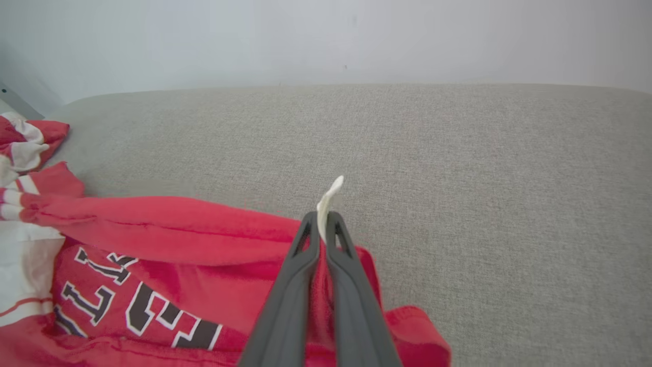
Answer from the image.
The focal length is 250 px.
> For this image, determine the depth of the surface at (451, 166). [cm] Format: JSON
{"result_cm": 22.2}
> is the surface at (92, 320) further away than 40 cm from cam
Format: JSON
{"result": false}
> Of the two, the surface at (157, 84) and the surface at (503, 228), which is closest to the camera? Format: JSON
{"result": "surface at (503, 228)"}
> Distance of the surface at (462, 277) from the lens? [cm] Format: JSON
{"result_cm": 16.5}
